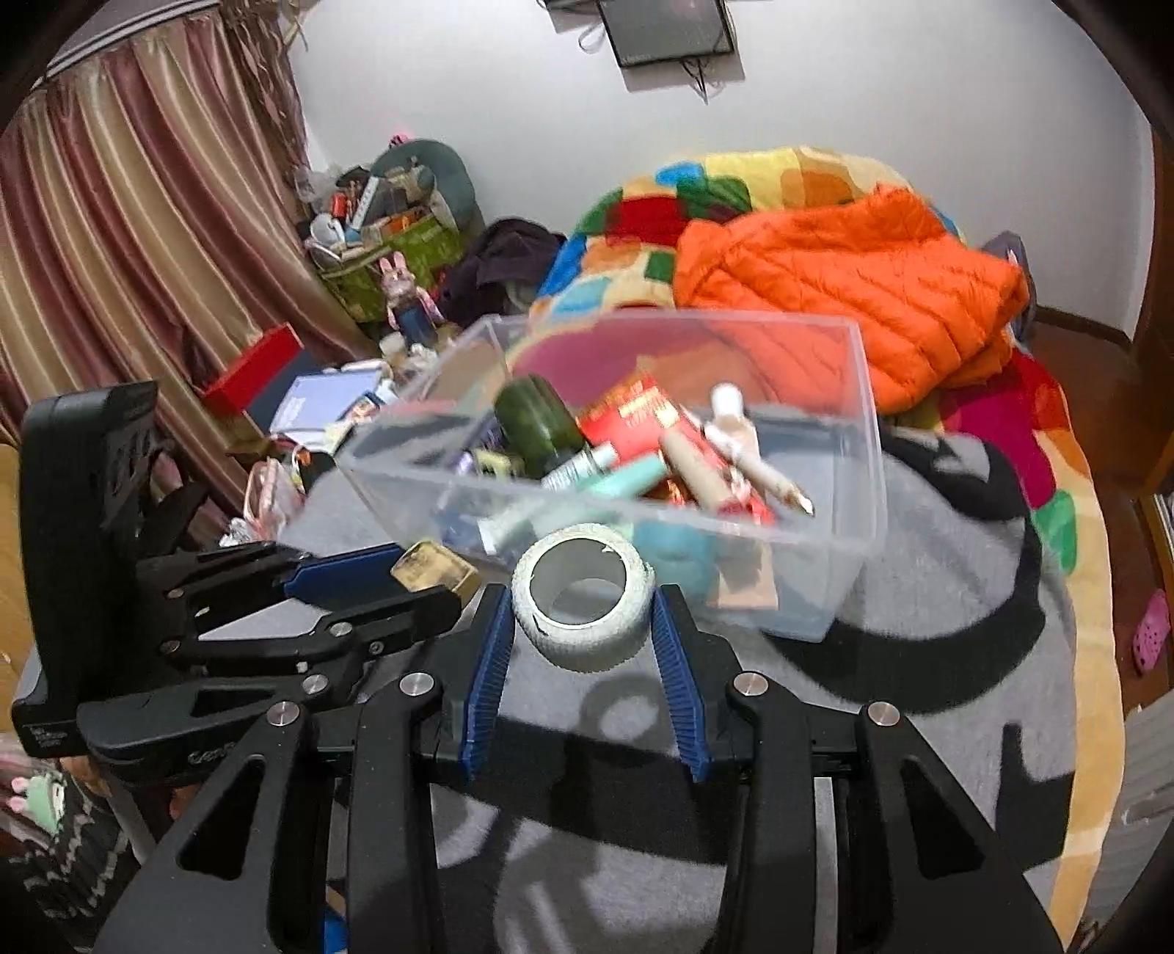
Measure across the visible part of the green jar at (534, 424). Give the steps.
True span ≈ 4.0 cm
Endpoints: (507, 441), (565, 407)
Apparent span = √((565 − 507)² + (441 − 407)²) = 67 px
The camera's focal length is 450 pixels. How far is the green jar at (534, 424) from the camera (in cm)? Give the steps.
Depth = focal length × true span ÷ apparent span = 450 × 4.0 ÷ 67 = 26.9 cm
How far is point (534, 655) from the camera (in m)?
0.198
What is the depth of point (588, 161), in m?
1.383
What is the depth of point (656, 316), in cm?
25.6
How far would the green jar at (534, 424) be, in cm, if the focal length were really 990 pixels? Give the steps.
Depth = focal length × true span ÷ apparent span = 990 × 4.0 ÷ 67 = 59.1 cm
